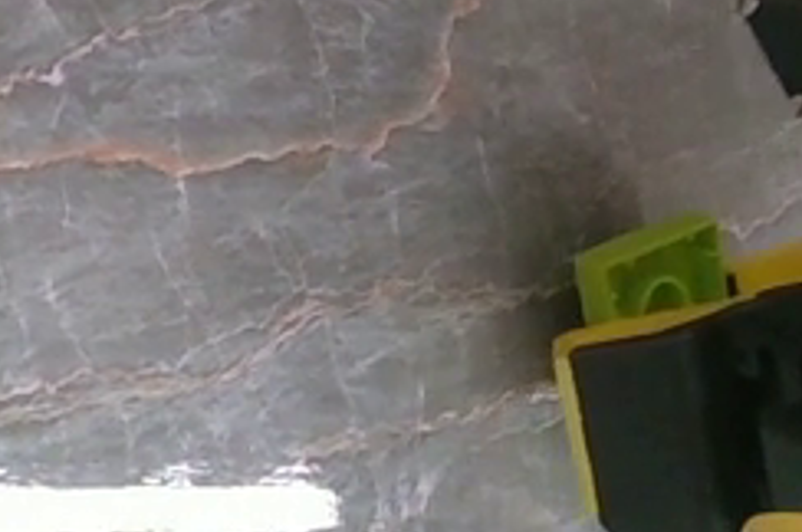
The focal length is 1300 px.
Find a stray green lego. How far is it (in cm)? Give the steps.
Pixel: (672, 264)
Edge pixels: (576, 281), (722, 255)
Span in the image = √((722 - 576)² + (281 - 255)²) = 148 px
True span ≈ 3.1 cm
Depth = focal length × true span / span in the image = 1300 × 3.1 / 148 = 27.2 cm
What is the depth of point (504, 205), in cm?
27.3
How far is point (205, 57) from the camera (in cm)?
24.0
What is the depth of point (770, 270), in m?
0.265
